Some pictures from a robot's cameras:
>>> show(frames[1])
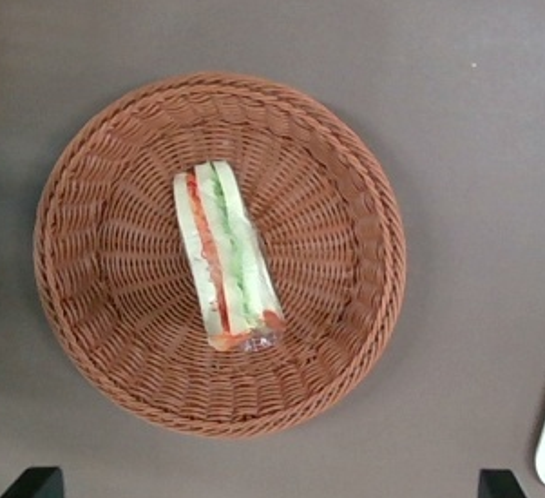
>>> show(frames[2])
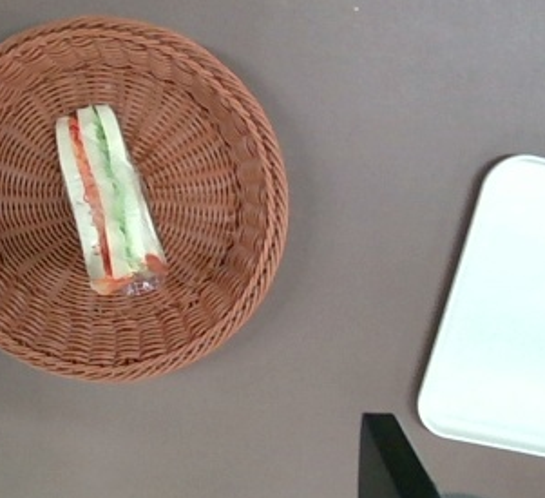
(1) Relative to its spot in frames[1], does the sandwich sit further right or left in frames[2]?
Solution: left
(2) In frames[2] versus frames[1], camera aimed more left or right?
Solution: right
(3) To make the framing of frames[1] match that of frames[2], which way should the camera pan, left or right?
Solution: right
